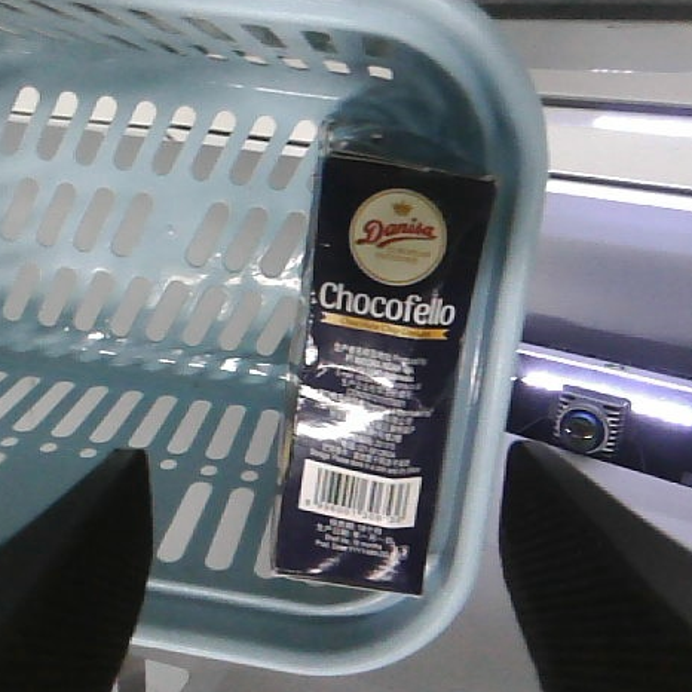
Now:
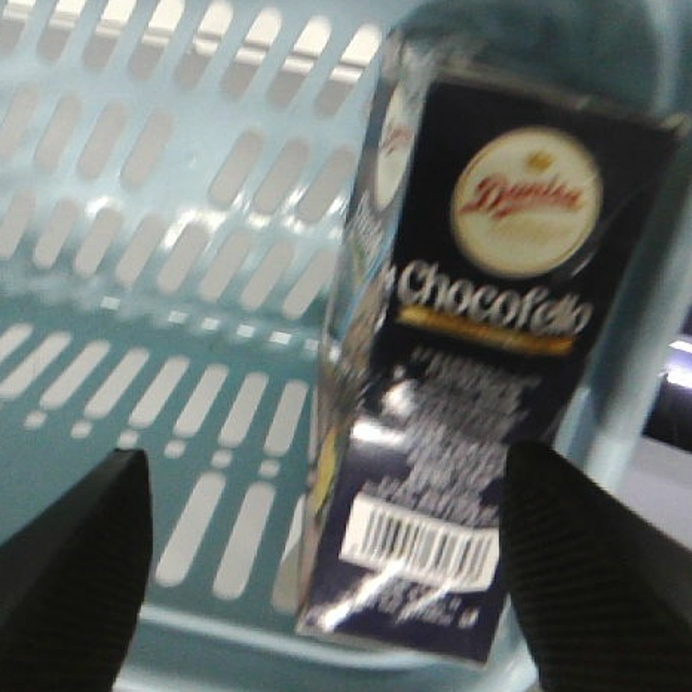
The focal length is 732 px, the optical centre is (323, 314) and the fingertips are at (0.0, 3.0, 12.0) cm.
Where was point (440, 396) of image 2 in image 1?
[357, 376]
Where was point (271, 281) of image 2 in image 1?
[243, 327]
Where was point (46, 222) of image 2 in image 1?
[49, 289]
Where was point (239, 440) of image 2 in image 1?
[223, 456]
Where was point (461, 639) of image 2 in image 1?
[399, 572]
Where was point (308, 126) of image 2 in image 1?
[265, 197]
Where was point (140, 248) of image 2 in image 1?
[130, 306]
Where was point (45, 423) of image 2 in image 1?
[57, 450]
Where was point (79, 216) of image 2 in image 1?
[76, 282]
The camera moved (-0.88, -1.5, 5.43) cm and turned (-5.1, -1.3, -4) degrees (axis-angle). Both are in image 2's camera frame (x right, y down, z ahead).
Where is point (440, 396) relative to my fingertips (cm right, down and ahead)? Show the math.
In image 1: (357, 376)
Lens distortion: small
Without the rotation = (357, 376) rotated by (5.1, 1.3, 4) degrees = (371, 314)
Parallax in y = 314 − 396 = -82 px
Pixels from centre = 314 − 314 = 0 px
Depth = (focal length × move down − pixels from centre × move ahead) / parallax = (732 × (-1.5) − 0 × 5.43) / (-82) = (-1098 − 0) / (-82) = -1098 / (-82) = 13.4 cm
Right of the camera = (x − centre x) × depth / focal length = (440 − 323) × 13.4 / 732 = 2.1 cm
Down from the camera = (y − centre y) × depth / focal length = (396 − 314) × 13.4 / 732 = 1.5 cm
From the fingertips = (right, down, depth) − fingertips = (2.1, 1.5, 13.4) − (0.0, 3.0, 12.0) = (2.1, -1.5, 1.4) cm
Between the fingers? no
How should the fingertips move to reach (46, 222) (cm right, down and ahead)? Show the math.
In image 1: (49, 289)
Lens distortion: small
Without the rotation = (49, 289) rotated by (5.1, 1.3, 4) degrees = (70, 205)
Parallax in x = 70 − 46 = 24 px
Pixels from centre = 70 − 323 = -253 px
Depth = (focal length × move right − pixels from centre × move ahead) / parallax = (732 × (-0.88) − (-253) × 5.43) / 24 = (-644.16 − (-1373.79)) / 24 = 729.63 / 24 = 30.4 cm
Right of the camera = (x − centre x) × depth / focal length = (46 − 323) × 30.4 / 732 = -11.5 cm
Down from the camera = (y − centre y) × depth / focal length = (222 − 314) × 30.4 / 732 = -3.8 cm
From the fingertips = (right, down, depth) − fingertips = (-11.5, -3.8, 30.4) − (0.0, 3.0, 12.0) = (-11.5, -6.8, 18.4) cm
Between the fingers? no
